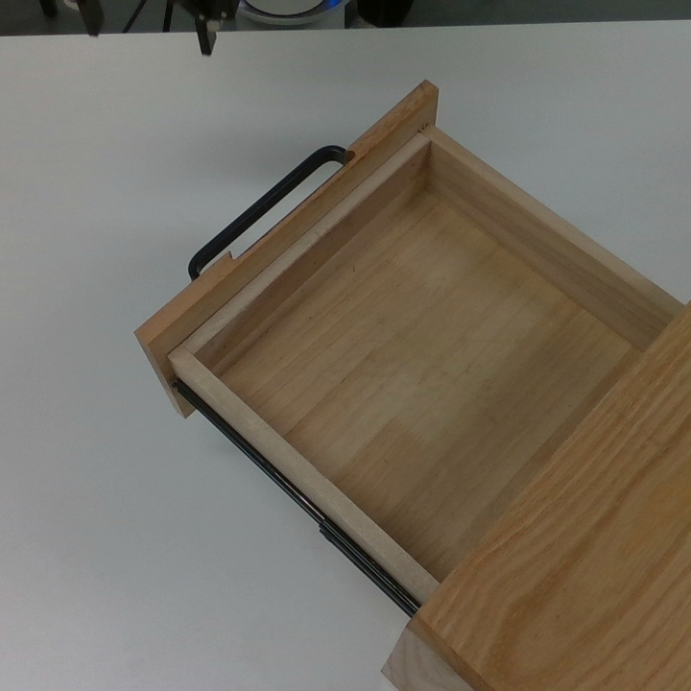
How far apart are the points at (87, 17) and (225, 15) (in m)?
0.12
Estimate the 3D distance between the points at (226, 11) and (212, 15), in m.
0.02
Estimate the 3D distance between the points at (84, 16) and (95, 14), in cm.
1.0
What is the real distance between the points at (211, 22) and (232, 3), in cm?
2.5
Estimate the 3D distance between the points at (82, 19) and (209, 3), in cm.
11.6
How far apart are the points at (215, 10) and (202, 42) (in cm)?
4.1
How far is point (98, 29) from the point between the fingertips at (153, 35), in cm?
4.3
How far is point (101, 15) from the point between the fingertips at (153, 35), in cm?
4.4
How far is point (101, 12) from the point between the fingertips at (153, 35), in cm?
4.4
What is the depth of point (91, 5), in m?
0.67
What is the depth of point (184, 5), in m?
0.63
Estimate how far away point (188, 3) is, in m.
0.63
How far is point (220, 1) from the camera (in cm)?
62.4
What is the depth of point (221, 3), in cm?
62.5
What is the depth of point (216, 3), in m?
0.63
